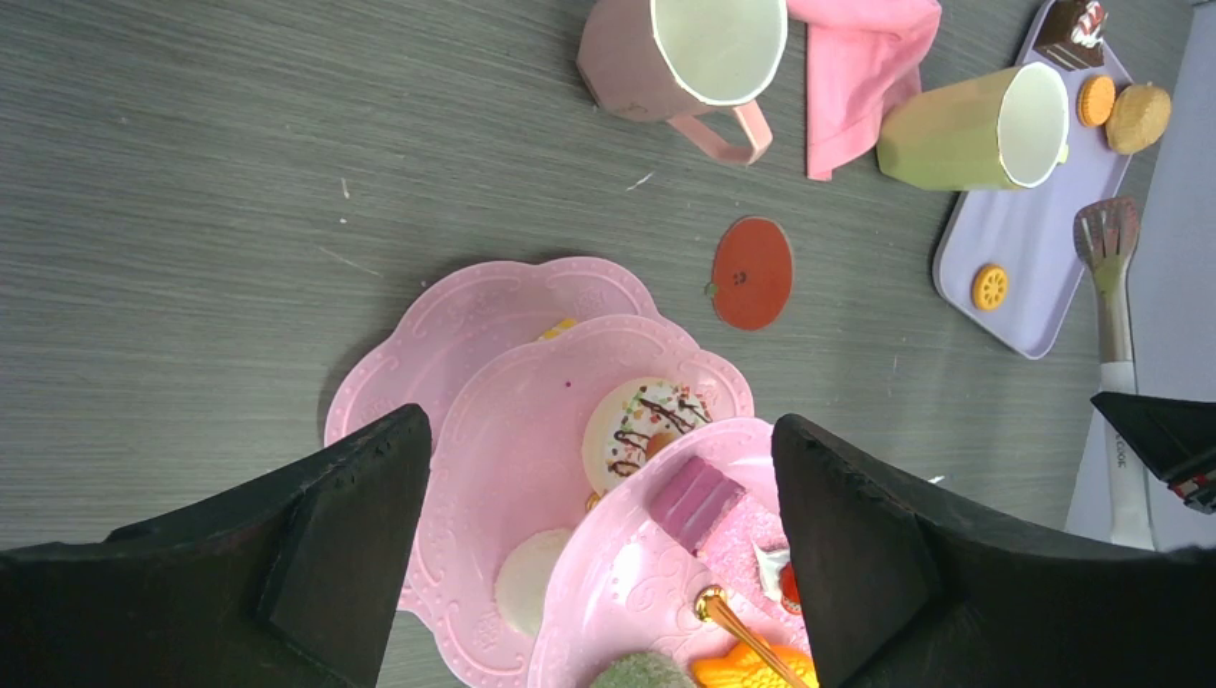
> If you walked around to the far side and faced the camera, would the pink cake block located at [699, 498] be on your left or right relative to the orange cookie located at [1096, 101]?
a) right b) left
a) right
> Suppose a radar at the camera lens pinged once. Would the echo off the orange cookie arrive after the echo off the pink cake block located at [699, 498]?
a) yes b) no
a) yes
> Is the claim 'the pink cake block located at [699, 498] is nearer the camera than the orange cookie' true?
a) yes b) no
a) yes
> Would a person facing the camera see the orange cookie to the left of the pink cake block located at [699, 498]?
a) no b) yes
b) yes
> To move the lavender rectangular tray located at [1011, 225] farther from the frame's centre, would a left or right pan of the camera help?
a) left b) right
a) left
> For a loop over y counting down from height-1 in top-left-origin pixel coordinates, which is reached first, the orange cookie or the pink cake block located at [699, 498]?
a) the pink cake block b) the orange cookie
a) the pink cake block
